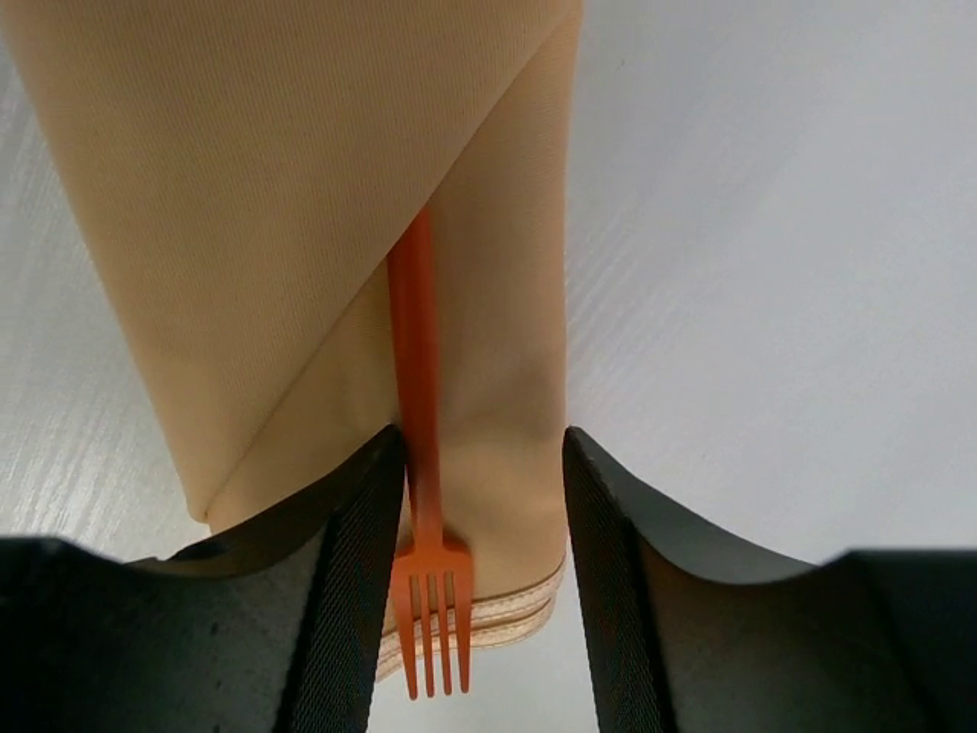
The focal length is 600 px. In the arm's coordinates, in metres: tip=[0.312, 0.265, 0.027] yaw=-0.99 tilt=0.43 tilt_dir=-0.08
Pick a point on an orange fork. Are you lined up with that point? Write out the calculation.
Orange fork: pixel (411, 351)
Going straight down, the gripper lands at: (476, 430)
Error right in the picture ≈ -0.015 m
Error up in the picture ≈ 0.025 m
Picture right, in the arm's axes = (cos(yaw), sin(yaw)) = (cos(-0.99), sin(-0.99)) = (0.549, -0.836)
Picture up, in the arm's axes = (-sin(yaw), cos(yaw)) = (0.836, 0.549)
Move = error right * picture right + error up * picture up = -0.015 * (0.549, -0.836) + 0.025 * (0.836, 0.549) = (0.013, 0.026) m
Target = tip + move = (0.312, 0.265) + (0.013, 0.026) = (0.325, 0.291) m
Length of the move = sqrt(0.013^2 + 0.026^2) = 0.029 m
Lined up (within 0.02 m)? 0.029 >= 0.02, so no
